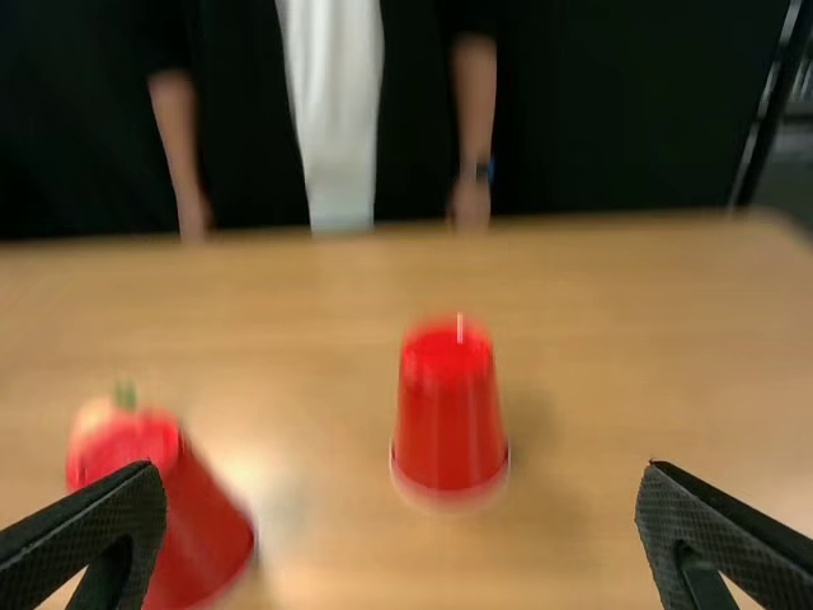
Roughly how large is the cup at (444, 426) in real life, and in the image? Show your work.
Real span ~ 13.8 cm
Endpoints: (427, 323), (457, 505)
Span in pixels = sqrt((457 - 427)**2 + (505 - 323)**2) = 184 px
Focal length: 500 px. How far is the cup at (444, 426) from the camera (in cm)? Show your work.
Distance from the camera = focal length * real span / span in pixels = 500 * 13.8 / 184 = 37.5 cm
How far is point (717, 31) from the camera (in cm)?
81.3
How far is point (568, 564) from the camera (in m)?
0.32
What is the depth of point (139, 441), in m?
0.29
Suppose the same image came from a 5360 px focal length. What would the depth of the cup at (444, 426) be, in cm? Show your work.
Distance from the camera = focal length * real span / span in pixels = 5360 * 13.8 / 184 = 402.0 cm
